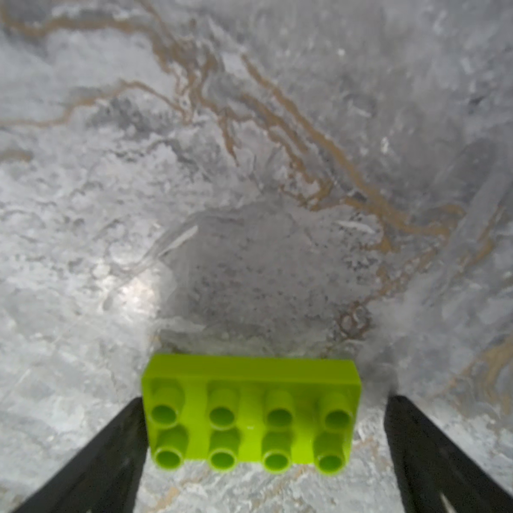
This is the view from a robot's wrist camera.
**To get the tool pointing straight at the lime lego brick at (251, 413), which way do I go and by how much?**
left 7 millimetres; up 10 millimetres

